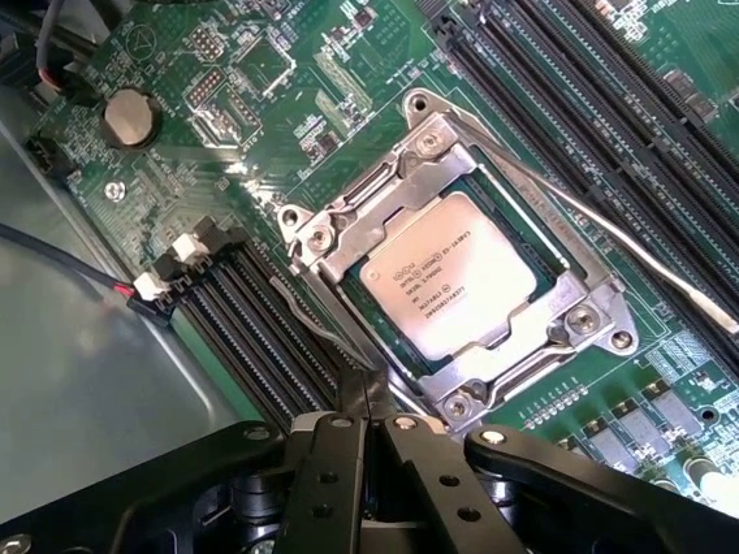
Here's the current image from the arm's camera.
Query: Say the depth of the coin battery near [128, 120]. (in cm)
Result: 18.4 cm
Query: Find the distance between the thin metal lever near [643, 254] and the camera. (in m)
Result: 0.146 m
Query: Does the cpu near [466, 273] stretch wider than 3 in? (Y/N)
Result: N
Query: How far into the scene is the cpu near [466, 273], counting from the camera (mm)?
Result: 156 mm
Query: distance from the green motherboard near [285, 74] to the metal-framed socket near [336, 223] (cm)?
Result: 5.3 cm
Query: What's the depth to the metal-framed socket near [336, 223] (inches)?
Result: 6.6 in
